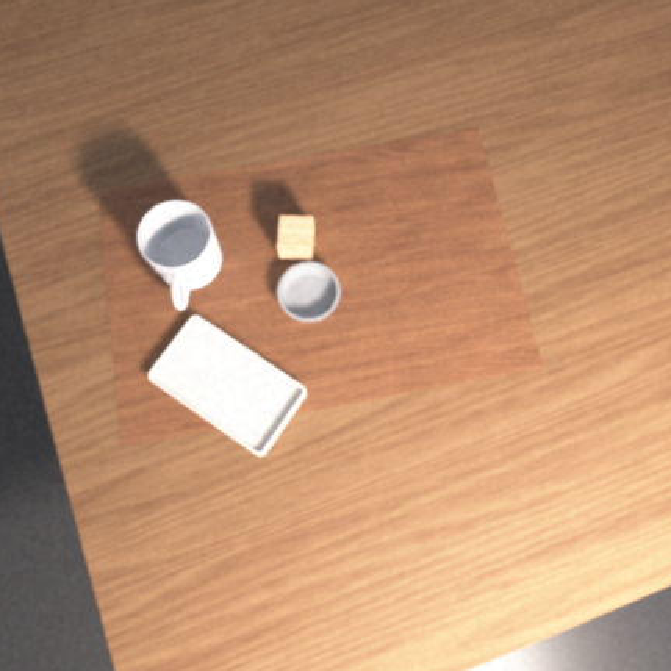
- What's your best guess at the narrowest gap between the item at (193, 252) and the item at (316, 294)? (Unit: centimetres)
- 9.0 centimeters.
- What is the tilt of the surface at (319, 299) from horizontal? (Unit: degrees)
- 1°.
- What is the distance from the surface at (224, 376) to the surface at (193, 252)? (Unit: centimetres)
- 18.2 centimeters.
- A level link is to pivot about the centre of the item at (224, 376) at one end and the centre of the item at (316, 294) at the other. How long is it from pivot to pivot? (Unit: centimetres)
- 16.4 centimeters.
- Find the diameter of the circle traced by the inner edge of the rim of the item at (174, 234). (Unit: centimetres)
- 9.1 centimeters.
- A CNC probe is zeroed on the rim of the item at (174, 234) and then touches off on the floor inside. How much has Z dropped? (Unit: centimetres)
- 7.9 centimeters.
